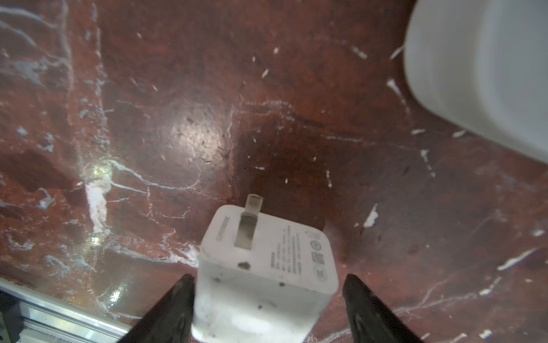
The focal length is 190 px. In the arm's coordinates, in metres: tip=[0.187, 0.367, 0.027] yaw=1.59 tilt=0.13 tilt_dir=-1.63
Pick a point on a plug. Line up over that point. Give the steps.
Plug: pixel (263, 267)
Spot straight below the gripper: (264, 283)
Gap right in the image ≈ 0.001 m
Gap up in the image ≈ 0.026 m
Image right, in the arm's axes = (cos(yaw), sin(yaw)) = (cos(1.59), sin(1.59)) = (-0.019, 1.000)
Image up, in the arm's axes = (-sin(yaw), cos(yaw)) = (-1.000, -0.019)
Move = gap right * image right + gap up * image up = 0.001 * (-0.019, 1.000) + 0.026 * (-1.000, -0.019) = (-0.026, 0.001) m
New position = tip + move = (0.187, 0.367) + (-0.026, 0.001) = (0.161, 0.368) m
Length of the move = sqrt((-0.026)^2 + 0.001^2) = 0.026 m
Lined up before the move (within 0.02 m)? 0.026 >= 0.02, so no
